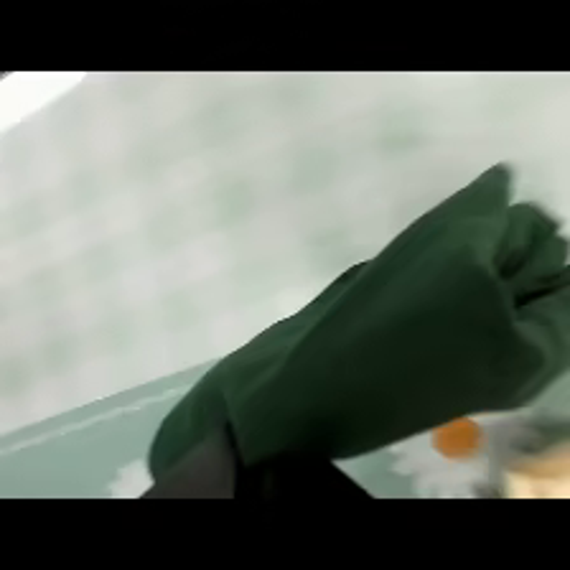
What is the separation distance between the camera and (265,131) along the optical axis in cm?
55.2

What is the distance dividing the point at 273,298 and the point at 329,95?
19.3 cm

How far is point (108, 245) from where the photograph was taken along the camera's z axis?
0.622 metres

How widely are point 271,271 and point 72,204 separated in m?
0.240

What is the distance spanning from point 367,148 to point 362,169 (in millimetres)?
18

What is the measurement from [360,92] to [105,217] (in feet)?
0.943

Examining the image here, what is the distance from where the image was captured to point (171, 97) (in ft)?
1.925

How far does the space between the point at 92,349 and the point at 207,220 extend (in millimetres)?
194

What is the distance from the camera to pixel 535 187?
1.549 ft

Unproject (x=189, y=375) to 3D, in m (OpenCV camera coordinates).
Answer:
(-0.060, 0.060, 0.600)

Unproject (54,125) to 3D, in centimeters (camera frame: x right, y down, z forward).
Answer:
(-21.1, -20.9, 64.1)

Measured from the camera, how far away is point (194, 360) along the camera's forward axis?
596 millimetres

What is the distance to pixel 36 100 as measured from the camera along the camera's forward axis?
2.123 ft

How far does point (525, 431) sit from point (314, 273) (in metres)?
0.223

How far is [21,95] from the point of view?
2.142 feet

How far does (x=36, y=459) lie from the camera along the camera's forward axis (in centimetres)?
67.8

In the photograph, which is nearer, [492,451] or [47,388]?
[492,451]

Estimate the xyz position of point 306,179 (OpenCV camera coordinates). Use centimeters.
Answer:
(5.5, -12.8, 54.1)

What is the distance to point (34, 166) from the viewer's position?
0.653 meters
